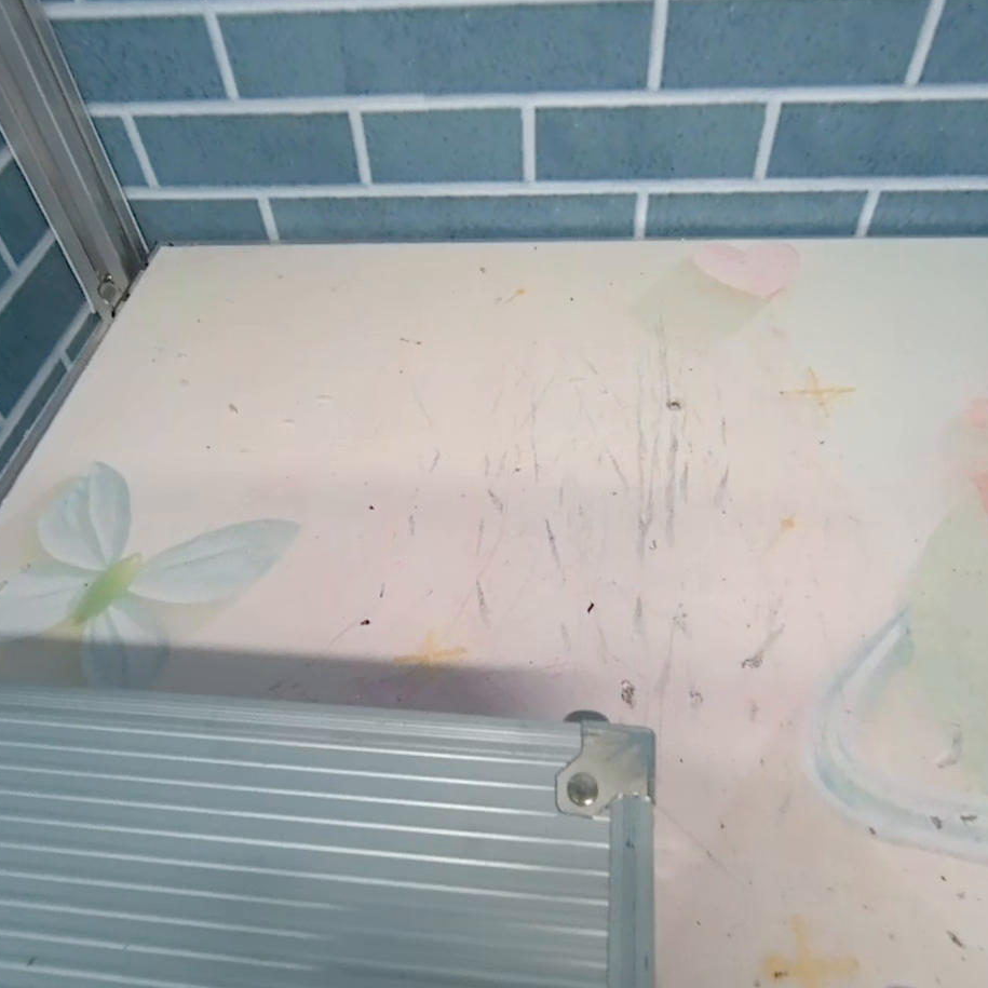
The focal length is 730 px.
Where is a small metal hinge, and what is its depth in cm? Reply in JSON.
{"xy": [605, 774], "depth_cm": 14.8}
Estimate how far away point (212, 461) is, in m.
0.287
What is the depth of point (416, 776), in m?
0.152
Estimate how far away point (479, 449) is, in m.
0.282
